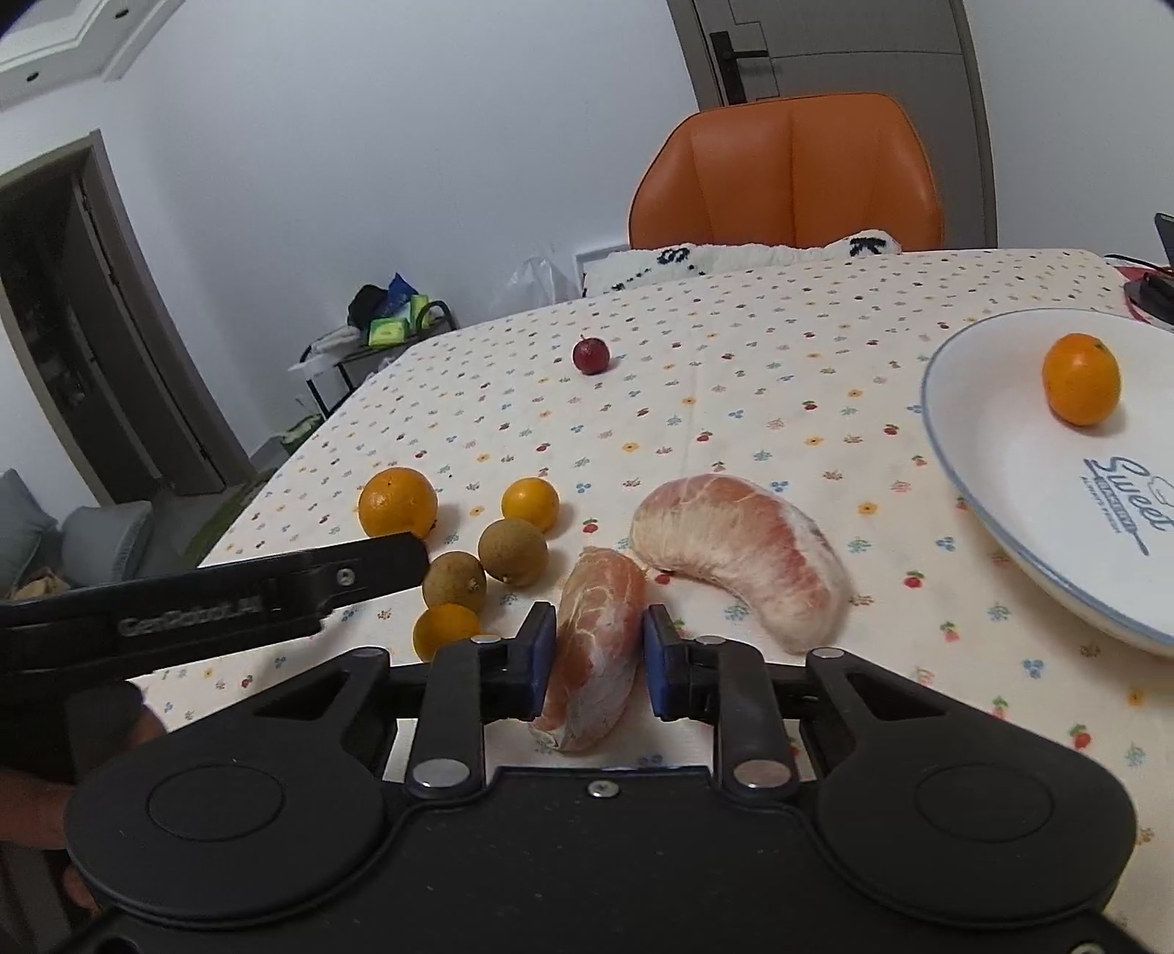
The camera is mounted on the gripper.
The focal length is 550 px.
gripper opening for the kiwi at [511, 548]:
1.1 inches
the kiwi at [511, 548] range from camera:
7.9 inches
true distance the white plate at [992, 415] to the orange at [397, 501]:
10.3 inches
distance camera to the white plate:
7.2 inches
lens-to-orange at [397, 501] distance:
9.3 inches
